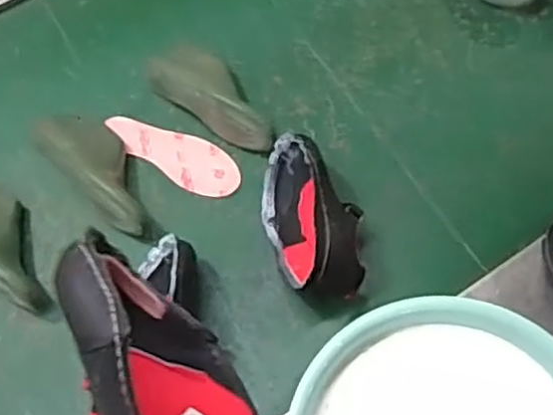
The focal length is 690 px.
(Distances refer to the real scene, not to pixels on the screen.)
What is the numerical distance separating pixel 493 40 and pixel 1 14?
29.68 inches

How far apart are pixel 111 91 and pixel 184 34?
144 millimetres

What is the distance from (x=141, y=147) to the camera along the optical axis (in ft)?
3.200

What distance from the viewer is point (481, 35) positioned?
102.5 cm

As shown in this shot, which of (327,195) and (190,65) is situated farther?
(190,65)

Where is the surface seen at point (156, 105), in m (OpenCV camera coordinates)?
(-0.168, -0.142, 0.982)

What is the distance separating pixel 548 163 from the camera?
3.010ft

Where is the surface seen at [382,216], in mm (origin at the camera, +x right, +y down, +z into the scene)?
(139, 12, 910)

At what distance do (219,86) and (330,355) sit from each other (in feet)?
1.460

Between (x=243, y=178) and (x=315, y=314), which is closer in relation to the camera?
(x=315, y=314)

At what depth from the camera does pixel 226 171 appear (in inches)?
37.43

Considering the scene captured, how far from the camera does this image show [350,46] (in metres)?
1.024

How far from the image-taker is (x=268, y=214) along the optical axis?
915 millimetres

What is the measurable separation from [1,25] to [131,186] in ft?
1.209

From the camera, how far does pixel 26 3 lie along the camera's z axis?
110.9cm

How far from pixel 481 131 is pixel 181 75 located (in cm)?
42.1

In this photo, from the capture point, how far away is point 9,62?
3.461 ft

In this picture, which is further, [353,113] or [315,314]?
[353,113]

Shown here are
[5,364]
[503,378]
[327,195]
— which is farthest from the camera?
[5,364]

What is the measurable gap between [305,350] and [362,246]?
17.2cm

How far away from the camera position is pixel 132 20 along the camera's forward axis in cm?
108.5

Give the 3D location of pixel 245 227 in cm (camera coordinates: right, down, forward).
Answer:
(-4.0, 2.6, 91.3)

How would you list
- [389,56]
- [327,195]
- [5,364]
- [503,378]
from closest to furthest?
[503,378] < [327,195] < [5,364] < [389,56]
